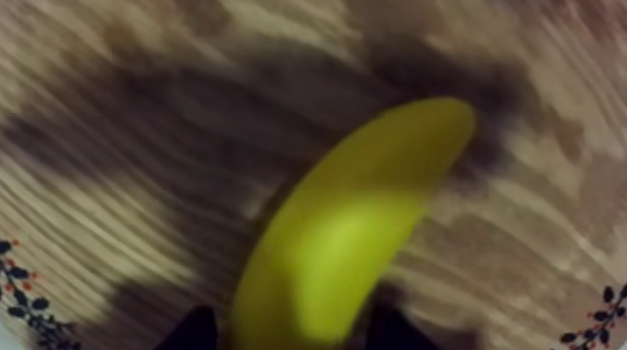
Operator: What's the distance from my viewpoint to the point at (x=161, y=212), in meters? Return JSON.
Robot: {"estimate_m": 0.138}
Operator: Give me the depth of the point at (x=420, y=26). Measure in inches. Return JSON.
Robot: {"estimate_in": 4.9}
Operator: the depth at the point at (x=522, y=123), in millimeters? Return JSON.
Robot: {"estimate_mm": 135}
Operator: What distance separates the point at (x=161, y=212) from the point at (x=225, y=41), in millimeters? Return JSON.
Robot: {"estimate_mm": 58}
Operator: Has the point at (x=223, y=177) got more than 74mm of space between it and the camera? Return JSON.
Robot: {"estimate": true}
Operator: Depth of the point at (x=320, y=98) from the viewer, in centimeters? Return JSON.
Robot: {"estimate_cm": 13.1}
